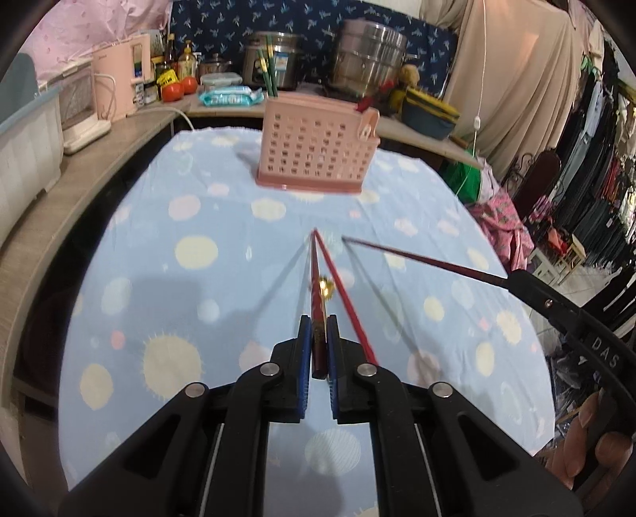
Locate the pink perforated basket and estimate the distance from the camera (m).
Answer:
(318, 154), 0.352 m

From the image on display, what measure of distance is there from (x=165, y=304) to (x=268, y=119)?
0.272m

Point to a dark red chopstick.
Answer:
[315, 278]

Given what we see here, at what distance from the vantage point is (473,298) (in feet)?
1.035

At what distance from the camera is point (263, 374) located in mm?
73

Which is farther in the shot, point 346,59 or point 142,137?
point 346,59

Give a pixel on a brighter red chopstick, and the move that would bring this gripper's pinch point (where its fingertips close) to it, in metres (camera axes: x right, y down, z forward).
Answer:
[342, 293], offset (0.027, 0.005, 0.142)

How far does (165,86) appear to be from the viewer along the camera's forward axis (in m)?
0.568

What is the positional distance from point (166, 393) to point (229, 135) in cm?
52.0

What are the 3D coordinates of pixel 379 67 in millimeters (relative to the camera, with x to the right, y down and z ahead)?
(224, -698, 675)

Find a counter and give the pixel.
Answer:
(119,131)

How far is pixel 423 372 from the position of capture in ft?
0.748

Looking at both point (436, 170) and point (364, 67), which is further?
point (436, 170)

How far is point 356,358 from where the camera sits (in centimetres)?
8.7

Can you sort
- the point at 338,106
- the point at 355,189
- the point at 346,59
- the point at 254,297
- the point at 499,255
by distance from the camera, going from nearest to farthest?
the point at 254,297 < the point at 338,106 < the point at 355,189 < the point at 346,59 < the point at 499,255

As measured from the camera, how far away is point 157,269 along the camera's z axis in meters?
0.238

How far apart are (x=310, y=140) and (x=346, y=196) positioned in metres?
0.117

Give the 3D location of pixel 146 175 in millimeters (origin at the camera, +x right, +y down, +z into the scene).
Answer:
(-307, -147, 339)

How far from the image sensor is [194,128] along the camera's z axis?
61.0 centimetres

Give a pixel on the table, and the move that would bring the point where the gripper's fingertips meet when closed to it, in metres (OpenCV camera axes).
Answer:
[198,247], offset (-0.145, -0.047, 0.140)

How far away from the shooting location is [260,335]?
223mm

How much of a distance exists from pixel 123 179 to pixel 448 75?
4.586 feet
